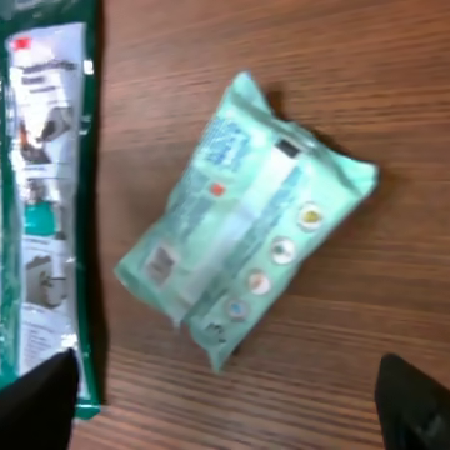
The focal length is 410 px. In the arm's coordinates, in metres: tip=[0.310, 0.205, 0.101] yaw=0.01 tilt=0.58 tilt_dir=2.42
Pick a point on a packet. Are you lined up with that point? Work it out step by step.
Packet: at (269, 189)
Spot straight below the gripper: (329, 285)
Error right in the image ≈ -0.021 m
Error up in the image ≈ 0.046 m
Image right, in the arm's axes = (cos(yaw), sin(yaw)) = (cos(0.01), sin(0.01)) = (1.000, 0.010)
Image up, in the arm's axes = (-sin(yaw), cos(yaw)) = (-0.010, 1.000)
Move = error right × image right + error up × image up = -0.021 × (1.000, 0.010) + 0.046 × (-0.010, 1.000) = (-0.021, 0.046) m
New position = tip + move = (0.310, 0.205) + (-0.021, 0.046) = (0.289, 0.251) m
Length of the move = √((-0.021)² + 0.046²) = 0.051 m
Lined up (within 0.02 m)? 0.051 ≥ 0.02, so no
